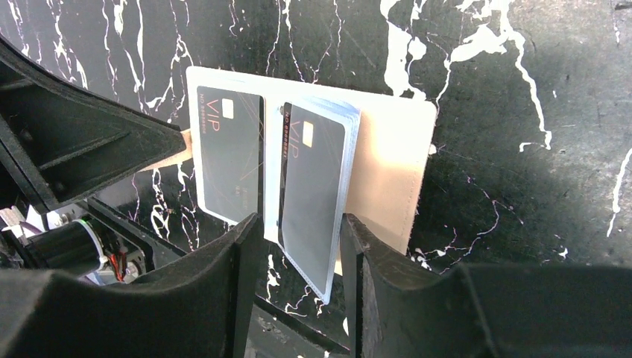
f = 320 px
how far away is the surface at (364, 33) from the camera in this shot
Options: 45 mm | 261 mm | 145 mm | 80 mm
145 mm
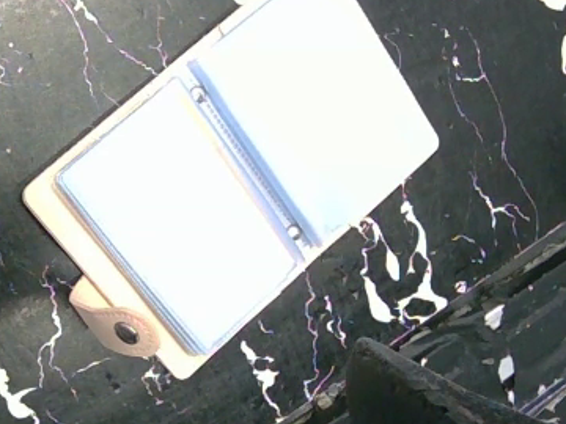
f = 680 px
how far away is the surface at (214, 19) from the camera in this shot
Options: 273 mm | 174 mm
273 mm
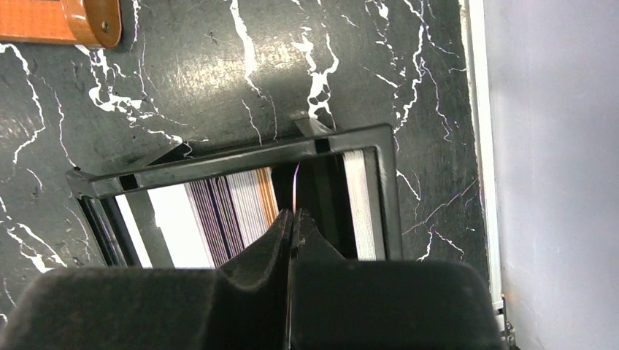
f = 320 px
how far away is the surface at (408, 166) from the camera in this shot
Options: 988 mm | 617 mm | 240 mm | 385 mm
240 mm
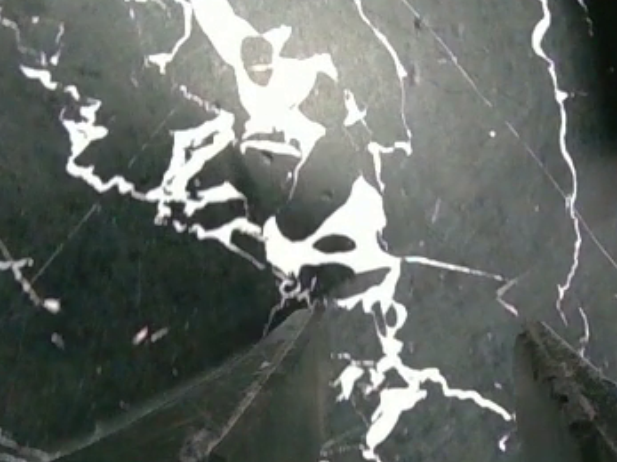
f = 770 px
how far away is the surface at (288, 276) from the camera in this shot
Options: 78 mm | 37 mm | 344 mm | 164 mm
164 mm
